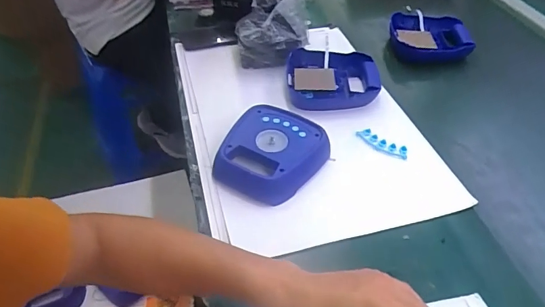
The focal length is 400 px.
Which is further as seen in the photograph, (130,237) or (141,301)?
(141,301)

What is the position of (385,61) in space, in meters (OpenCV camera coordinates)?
(0.254, -0.208, 0.910)

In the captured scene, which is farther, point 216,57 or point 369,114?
point 216,57

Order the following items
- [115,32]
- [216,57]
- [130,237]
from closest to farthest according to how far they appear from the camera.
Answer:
[130,237]
[216,57]
[115,32]

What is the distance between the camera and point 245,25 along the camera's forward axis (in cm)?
81.7

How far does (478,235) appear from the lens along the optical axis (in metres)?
0.559

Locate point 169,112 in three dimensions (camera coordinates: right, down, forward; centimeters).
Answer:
(-35.6, -14.1, 139.3)

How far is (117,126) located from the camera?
1488mm

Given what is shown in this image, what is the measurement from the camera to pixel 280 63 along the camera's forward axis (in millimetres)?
843

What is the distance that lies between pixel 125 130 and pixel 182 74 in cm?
71.4

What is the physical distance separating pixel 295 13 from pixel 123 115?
86.5cm

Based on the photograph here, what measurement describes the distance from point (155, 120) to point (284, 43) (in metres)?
0.765

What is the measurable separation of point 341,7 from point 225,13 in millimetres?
405

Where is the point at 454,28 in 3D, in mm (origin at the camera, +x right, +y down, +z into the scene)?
(413, -283, 916)

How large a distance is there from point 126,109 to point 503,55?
122.6 centimetres

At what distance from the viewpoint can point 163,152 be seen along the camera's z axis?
147.6cm

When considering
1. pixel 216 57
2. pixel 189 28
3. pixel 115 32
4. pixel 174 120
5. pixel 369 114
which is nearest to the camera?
pixel 369 114

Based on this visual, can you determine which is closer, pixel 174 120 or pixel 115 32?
pixel 115 32

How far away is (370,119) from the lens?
2.416 ft

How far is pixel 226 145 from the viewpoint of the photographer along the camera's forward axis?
630mm

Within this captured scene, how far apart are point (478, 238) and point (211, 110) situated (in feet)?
1.922

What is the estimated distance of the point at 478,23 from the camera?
1170 millimetres

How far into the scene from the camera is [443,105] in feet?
2.919
